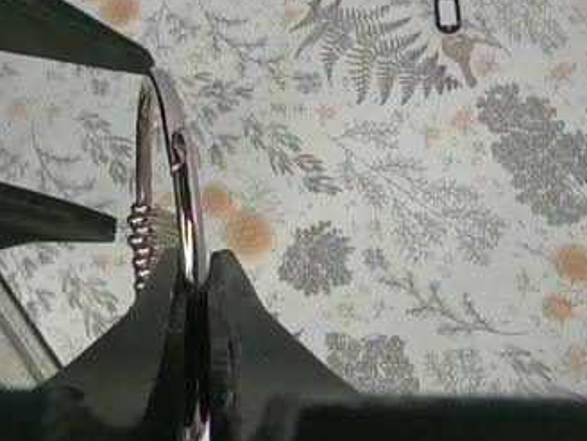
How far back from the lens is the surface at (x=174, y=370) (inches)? The camera is 3.4 inches from the surface at (x=174, y=370).
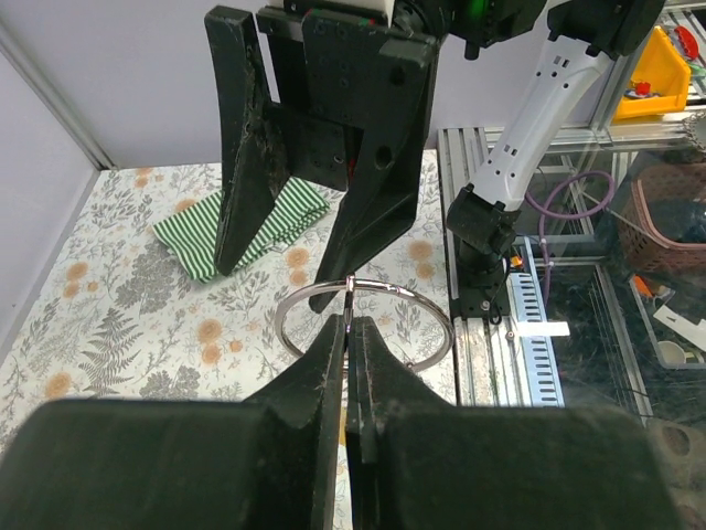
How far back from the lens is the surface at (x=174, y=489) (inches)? The camera is 1.2 inches from the surface at (x=174, y=489).
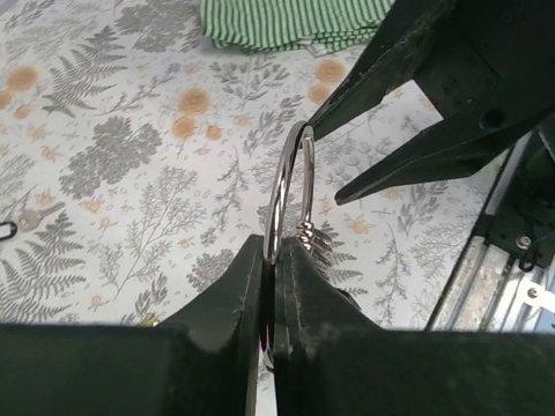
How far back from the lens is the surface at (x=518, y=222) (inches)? The camera is 19.3 inches from the surface at (x=518, y=222).
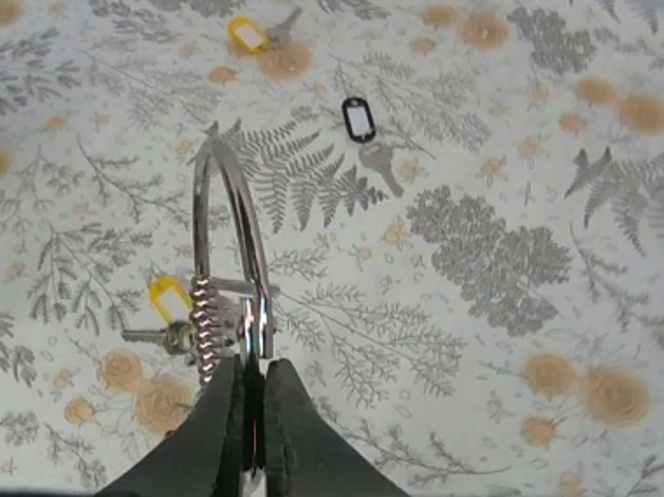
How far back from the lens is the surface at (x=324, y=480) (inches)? The camera is 3.2 inches from the surface at (x=324, y=480).
